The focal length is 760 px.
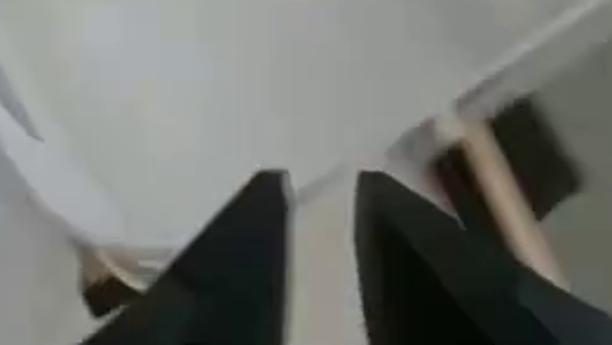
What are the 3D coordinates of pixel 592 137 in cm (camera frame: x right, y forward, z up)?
(19.8, 53.9, 2.5)

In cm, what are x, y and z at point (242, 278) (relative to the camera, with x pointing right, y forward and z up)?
(-0.6, 7.4, -1.0)

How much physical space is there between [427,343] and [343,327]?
40.9 centimetres

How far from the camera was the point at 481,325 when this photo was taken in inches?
2.67

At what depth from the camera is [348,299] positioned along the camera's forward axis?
18.99 inches

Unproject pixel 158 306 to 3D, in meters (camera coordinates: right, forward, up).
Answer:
(-0.013, 0.068, -0.012)

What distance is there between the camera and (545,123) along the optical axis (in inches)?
20.67

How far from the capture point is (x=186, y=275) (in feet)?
0.245

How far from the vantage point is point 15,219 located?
1.383 ft

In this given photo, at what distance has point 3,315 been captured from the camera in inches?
16.57

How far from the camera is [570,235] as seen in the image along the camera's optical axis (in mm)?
533

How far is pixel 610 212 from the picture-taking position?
0.544 metres

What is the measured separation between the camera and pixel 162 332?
0.210ft
